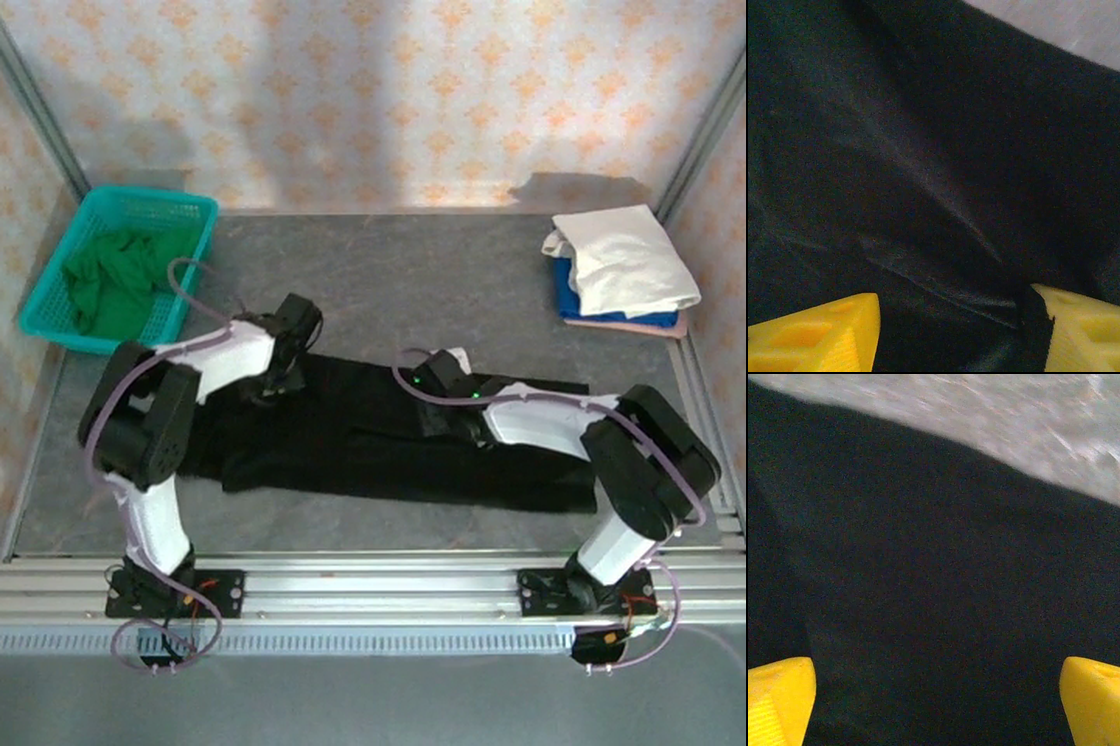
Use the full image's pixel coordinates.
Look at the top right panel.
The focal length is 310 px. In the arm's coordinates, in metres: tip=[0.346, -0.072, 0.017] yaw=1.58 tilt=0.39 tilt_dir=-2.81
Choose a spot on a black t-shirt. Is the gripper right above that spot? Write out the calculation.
Black t-shirt: pixel (937, 155)
Going straight down, the gripper lands at: (954, 292)
Gap right in the image ~ -0.005 m
Gap up in the image ~ 0.045 m
Image right, in the arm's axes = (cos(yaw), sin(yaw)) = (cos(1.58), sin(1.58)) = (-0.009, 1.000)
Image up, in the arm's axes = (-sin(yaw), cos(yaw)) = (-1.000, -0.009)
Move = gap right * image right + gap up * image up = -0.005 * (-0.009, 1.000) + 0.045 * (-1.000, -0.009) = (-0.045, -0.005) m
New position = tip + move = (0.346, -0.072) + (-0.045, -0.005) = (0.301, -0.077) m
Distance to move = sqrt((-0.045)**2 + (-0.005)**2) = 0.045 m
Lined up (within 0.02 m)? 0.045 >= 0.02, so no
